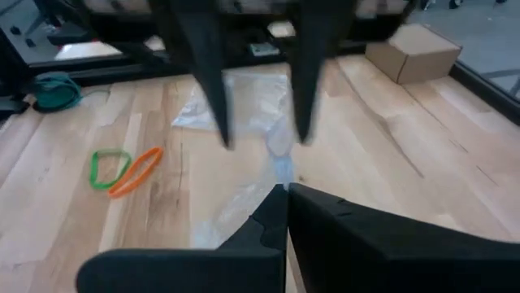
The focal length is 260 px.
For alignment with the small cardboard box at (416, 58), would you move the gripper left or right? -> Right.
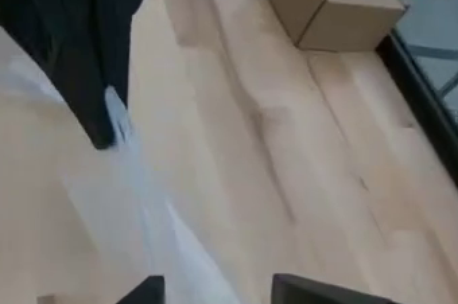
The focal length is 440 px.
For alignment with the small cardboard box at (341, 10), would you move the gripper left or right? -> Right.
